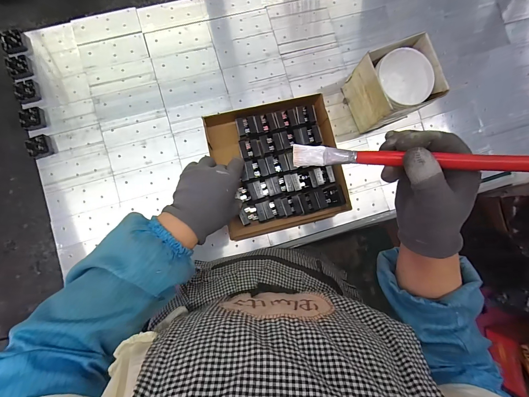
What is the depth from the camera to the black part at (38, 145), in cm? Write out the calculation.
Edges: (26, 148), (50, 141)
True span parallel to the image plane ≈ 4.5 cm
Apparent span = √((50 - 26)² + (148 - 141)²) = 25 px
Focal length ≈ 250 px
Distance = focal length · true span / apparent span = 250 · 4.5 / 25 = 45.0 cm
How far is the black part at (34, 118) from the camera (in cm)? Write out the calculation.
Edges: (19, 121), (44, 116)
True span parallel to the image plane ≈ 4.5 cm
Apparent span = √((44 - 19)² + (121 - 116)²) = 25 px
Distance = focal length · true span / apparent span = 250 · 4.5 / 25 = 45.0 cm
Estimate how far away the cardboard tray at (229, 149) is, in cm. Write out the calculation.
Edges: (262, 104), (292, 227)
True span parallel to the image plane ≈ 22.8 cm
Apparent span = √((292 - 262)² + (227 - 104)²) = 127 px
Distance = focal length · true span / apparent span = 250 · 22.8 / 127 = 44.9 cm
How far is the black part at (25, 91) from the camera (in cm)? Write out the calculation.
Edges: (14, 94), (39, 89)
True span parallel to the image plane ≈ 4.6 cm
Apparent span = √((39 - 14)² + (94 - 89)²) = 25 px
Distance = focal length · true span / apparent span = 250 · 4.6 / 25 = 46.0 cm
